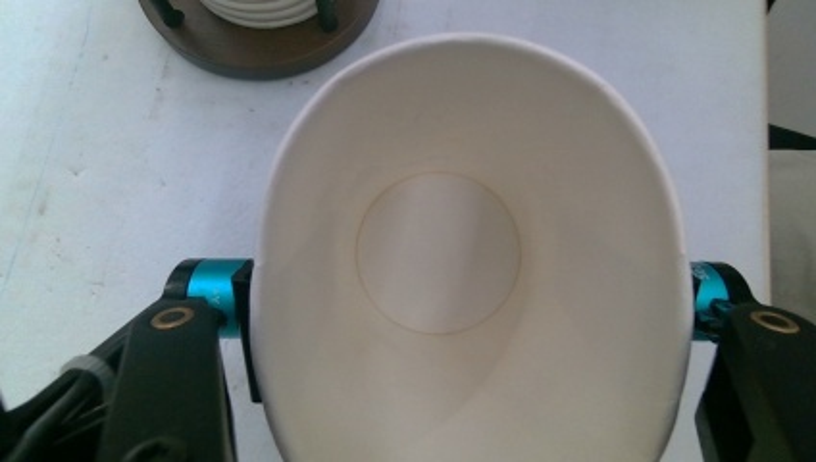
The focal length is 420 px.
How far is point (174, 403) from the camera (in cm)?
5.2
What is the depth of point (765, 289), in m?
0.167
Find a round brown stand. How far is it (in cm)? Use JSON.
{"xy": [239, 52], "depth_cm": 17.1}
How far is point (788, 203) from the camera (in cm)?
30.6
